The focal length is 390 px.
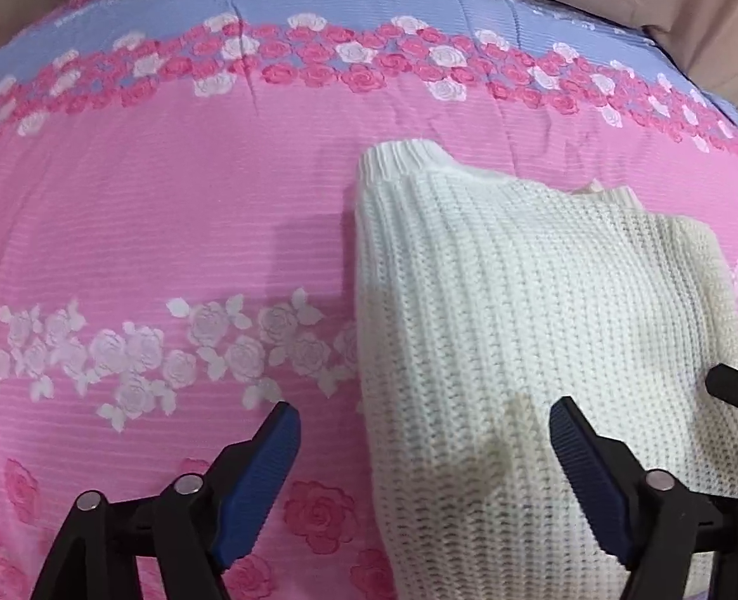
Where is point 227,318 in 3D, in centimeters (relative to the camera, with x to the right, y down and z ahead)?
(-7.7, 1.0, 20.4)

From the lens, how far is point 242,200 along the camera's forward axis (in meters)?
0.231

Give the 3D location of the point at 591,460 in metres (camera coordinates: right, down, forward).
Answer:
(0.054, 0.041, 0.080)

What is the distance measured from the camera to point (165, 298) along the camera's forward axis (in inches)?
7.97

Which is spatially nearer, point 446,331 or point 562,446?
point 562,446

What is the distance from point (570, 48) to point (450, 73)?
0.677 feet

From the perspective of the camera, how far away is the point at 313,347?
20.5 cm

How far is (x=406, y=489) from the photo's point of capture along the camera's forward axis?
14.4 centimetres

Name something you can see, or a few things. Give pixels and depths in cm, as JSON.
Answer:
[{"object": "cream-white chunky-knit sweater", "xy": [525, 330], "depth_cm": 15.2}]

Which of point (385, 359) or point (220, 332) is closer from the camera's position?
point (385, 359)

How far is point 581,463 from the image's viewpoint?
0.283 feet

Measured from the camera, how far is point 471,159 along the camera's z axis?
267mm

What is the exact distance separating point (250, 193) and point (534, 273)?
17.4 cm

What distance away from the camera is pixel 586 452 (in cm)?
8.4

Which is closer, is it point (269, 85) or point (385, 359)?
point (385, 359)

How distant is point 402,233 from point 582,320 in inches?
3.65

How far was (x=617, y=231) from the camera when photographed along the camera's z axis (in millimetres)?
192

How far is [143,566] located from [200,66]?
1.194ft
